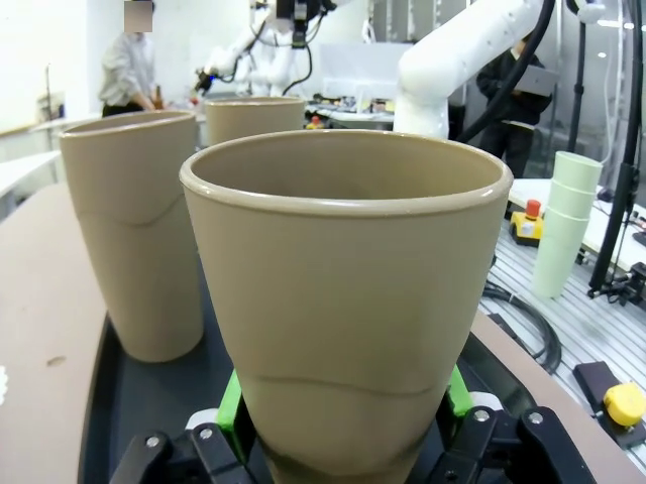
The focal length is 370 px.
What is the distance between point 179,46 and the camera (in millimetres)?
4084

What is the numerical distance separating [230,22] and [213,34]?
27.8 centimetres

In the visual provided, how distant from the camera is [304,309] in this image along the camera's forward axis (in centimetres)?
6.6

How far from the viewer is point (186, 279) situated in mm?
223

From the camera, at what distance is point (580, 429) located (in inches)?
6.89

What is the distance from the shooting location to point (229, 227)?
63 mm

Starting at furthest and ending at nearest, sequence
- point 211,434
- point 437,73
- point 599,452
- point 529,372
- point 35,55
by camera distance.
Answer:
point 35,55 > point 437,73 > point 529,372 > point 599,452 > point 211,434

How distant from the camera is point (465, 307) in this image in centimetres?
7.6

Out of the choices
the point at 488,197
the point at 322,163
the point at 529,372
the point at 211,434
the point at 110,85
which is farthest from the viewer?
the point at 110,85

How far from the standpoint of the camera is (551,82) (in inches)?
79.52

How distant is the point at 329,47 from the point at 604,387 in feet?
7.114

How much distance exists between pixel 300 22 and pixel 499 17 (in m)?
0.364

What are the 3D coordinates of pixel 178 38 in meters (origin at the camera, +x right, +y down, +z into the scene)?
(-1.897, -2.746, 4.026)

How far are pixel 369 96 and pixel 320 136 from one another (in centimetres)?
215.3

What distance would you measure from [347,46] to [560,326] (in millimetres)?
1975

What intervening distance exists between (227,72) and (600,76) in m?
2.567

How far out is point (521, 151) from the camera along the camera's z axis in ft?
7.783

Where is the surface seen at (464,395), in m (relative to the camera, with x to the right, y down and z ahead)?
(0.046, 0.048, 0.107)

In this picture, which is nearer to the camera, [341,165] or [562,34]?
[341,165]

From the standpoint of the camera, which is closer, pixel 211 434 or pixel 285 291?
pixel 285 291

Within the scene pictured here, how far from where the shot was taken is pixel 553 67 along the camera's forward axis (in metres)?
2.275

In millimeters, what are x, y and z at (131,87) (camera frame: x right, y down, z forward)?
(-1112, -936, 1800)

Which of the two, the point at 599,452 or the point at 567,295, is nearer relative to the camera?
the point at 599,452
